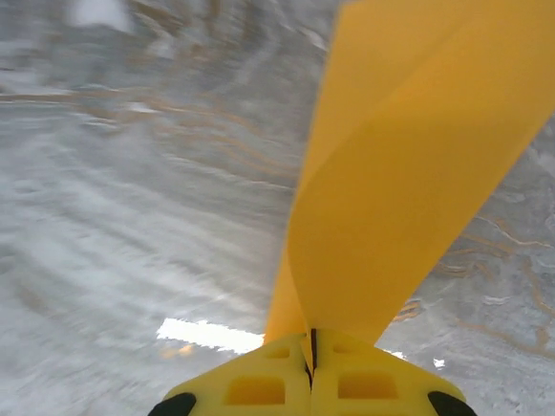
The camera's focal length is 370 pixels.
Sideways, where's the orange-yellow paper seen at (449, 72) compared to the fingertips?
Right: 1.8 inches.
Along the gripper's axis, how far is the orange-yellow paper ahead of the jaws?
2.4 inches.
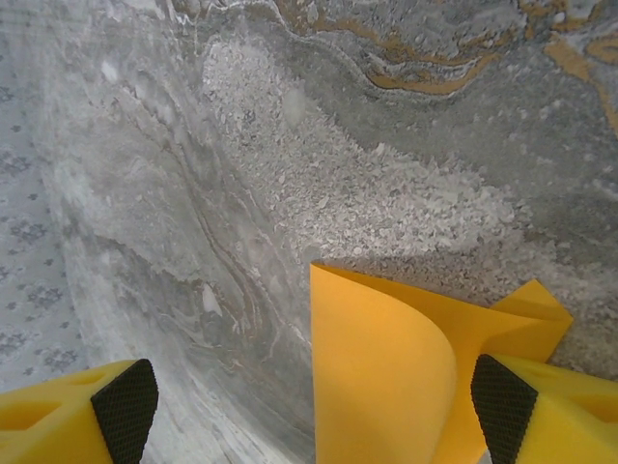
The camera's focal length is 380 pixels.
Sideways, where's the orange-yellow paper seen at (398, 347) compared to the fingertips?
Right: 1.0 inches.
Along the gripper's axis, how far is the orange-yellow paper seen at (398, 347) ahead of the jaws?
0.7 inches.
